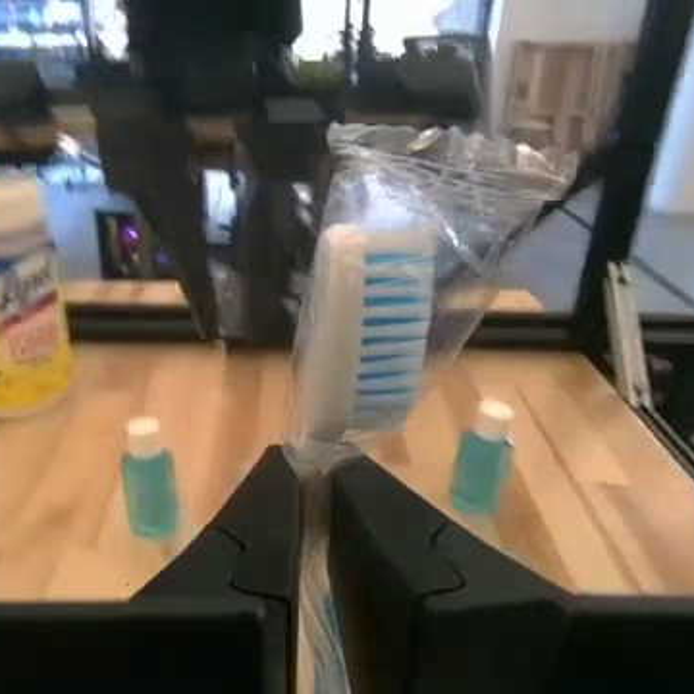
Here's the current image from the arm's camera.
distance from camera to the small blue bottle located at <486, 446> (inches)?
17.6 inches or so.

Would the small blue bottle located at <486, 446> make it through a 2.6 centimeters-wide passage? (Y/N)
N

